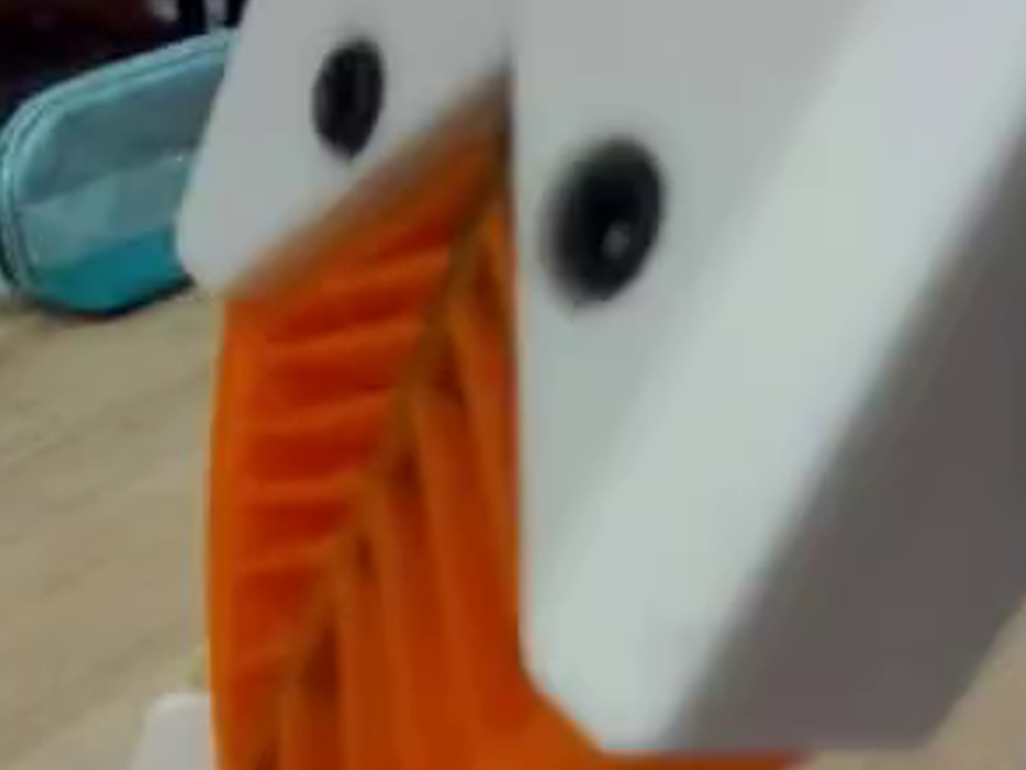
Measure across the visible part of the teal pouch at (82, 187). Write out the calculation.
Actual size ≈ 11.1 cm
Edge pixels: (60, 305), (106, 68)
Size in pixels = √((106 - 60)² + (305 - 68)²) = 241 px
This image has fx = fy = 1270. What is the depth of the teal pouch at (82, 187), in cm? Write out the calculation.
Depth = focal length · actual size / size in pixels = 1270 · 11.1 / 241 = 58.5 cm
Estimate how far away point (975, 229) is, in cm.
7.4
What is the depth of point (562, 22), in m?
0.094
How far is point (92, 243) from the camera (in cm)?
59.1
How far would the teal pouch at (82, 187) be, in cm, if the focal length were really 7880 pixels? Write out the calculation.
Depth = focal length · actual size / size in pixels = 7880 · 11.1 / 241 = 362.9 cm
